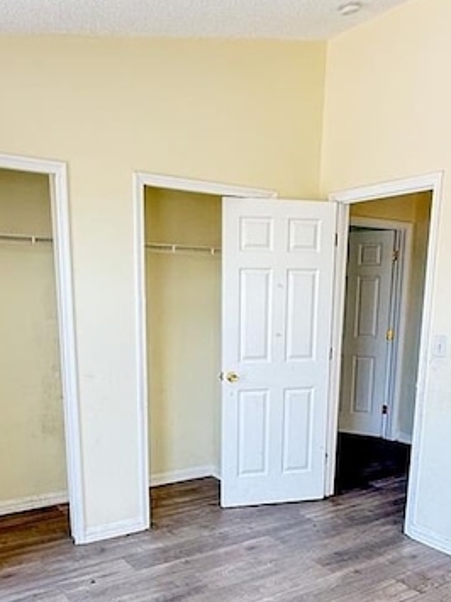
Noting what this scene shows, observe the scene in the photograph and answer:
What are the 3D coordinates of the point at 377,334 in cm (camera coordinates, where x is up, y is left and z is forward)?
(-39, -153, 602)

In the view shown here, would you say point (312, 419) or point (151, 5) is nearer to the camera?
point (151, 5)

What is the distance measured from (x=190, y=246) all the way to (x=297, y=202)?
3.00 ft

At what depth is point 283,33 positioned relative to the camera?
13.0 feet

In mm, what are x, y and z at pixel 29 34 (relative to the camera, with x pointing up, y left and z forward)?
(1263, 976, 3323)

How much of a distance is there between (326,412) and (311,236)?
3.97 ft

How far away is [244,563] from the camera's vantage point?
3.08m

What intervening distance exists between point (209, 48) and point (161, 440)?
2622 millimetres

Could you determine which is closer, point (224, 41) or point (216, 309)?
point (224, 41)

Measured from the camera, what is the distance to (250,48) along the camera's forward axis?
13.3 feet

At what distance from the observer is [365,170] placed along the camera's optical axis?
398cm

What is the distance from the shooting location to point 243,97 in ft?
13.3

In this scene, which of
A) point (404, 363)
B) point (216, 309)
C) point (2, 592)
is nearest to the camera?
point (2, 592)

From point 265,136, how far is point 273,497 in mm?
2411

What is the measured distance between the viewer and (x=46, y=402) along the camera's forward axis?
13.3 ft

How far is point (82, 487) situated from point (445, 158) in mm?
2757

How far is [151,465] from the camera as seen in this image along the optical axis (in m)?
4.47

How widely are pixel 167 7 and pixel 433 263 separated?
1.88m

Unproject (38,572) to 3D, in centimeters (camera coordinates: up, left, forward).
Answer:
(-147, 102, 298)

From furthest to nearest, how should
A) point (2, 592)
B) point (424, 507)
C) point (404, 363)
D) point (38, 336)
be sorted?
point (404, 363) > point (38, 336) > point (424, 507) > point (2, 592)

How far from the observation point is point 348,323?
6.16m

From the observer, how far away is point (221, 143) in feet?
13.0
